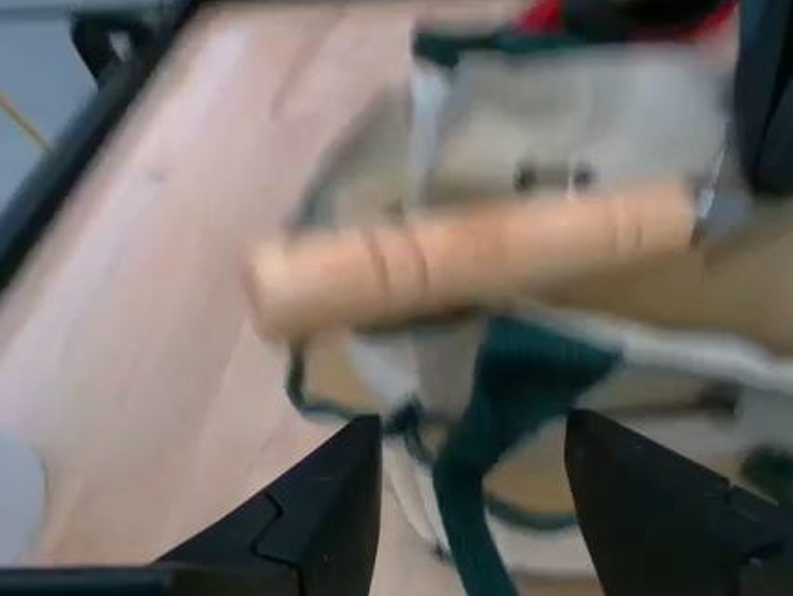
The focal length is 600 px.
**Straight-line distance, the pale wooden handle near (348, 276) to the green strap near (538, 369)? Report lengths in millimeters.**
41 millimeters

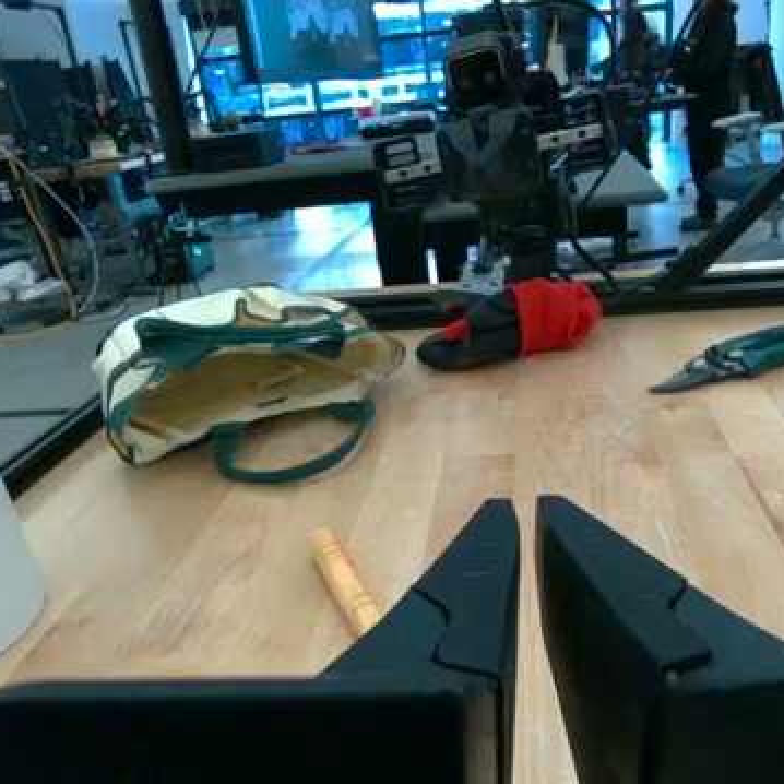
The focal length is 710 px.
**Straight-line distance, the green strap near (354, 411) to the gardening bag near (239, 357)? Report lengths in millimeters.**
97 millimeters

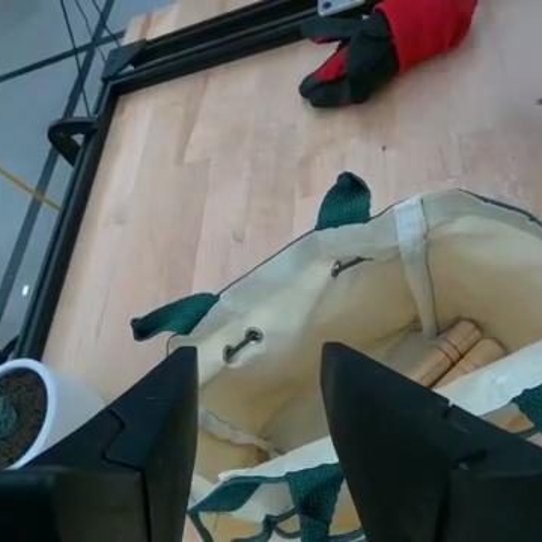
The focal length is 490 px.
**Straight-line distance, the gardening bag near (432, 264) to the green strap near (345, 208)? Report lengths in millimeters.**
64 millimeters

